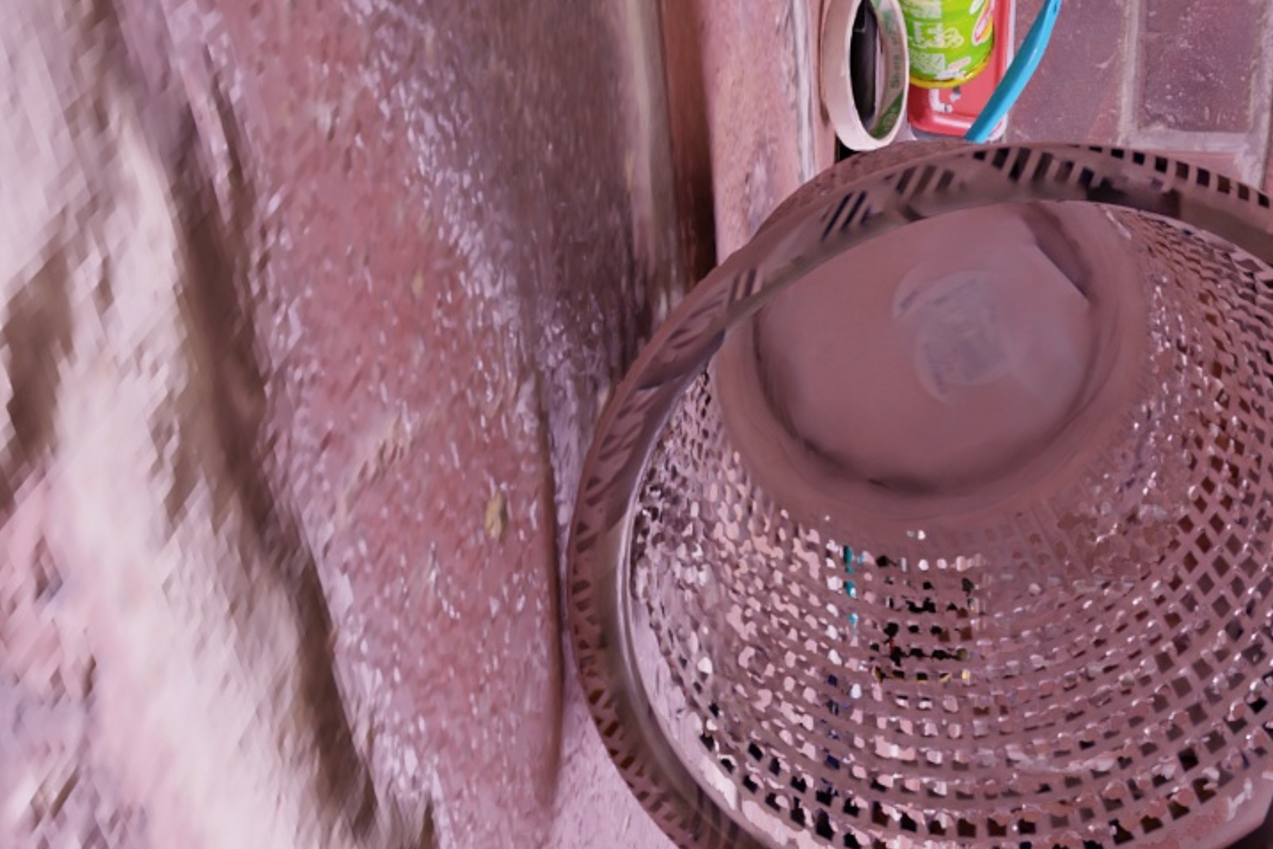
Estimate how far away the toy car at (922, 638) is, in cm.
117.8
